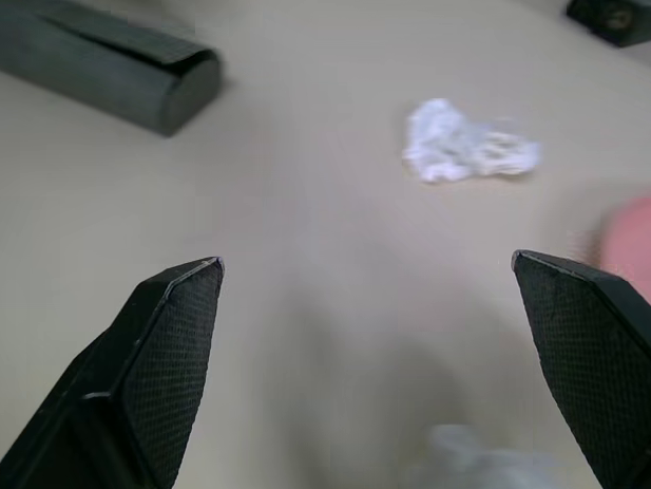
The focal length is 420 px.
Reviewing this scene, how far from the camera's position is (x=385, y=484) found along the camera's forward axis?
137 mm

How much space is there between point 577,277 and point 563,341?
0.52 inches

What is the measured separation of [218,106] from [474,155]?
0.527 ft

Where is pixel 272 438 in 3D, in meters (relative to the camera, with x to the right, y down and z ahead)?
(-0.017, 0.064, 0.136)

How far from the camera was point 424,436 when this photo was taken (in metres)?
0.14

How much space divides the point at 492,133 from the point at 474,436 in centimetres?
18.2

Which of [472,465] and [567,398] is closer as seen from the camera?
[567,398]

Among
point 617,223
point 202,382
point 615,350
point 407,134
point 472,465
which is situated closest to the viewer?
point 615,350

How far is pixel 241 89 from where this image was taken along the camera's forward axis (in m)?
0.28

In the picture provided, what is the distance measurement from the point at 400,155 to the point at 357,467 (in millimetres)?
174

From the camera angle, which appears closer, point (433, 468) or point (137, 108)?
point (433, 468)

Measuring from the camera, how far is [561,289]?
7.9cm

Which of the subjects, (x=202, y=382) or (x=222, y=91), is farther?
(x=222, y=91)

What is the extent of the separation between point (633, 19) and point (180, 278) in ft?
1.68

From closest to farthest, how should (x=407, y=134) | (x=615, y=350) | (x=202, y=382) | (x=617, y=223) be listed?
1. (x=615, y=350)
2. (x=202, y=382)
3. (x=617, y=223)
4. (x=407, y=134)

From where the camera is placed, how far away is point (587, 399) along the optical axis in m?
0.07

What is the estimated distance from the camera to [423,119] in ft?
0.83

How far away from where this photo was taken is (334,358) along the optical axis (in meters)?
0.16

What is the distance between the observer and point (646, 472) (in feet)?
0.19

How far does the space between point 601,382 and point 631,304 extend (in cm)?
1.4

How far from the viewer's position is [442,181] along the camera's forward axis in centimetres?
24.1

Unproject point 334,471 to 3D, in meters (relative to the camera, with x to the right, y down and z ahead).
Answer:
(0.003, 0.076, 0.137)

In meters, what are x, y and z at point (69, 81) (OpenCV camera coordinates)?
(-0.146, -0.093, 0.236)
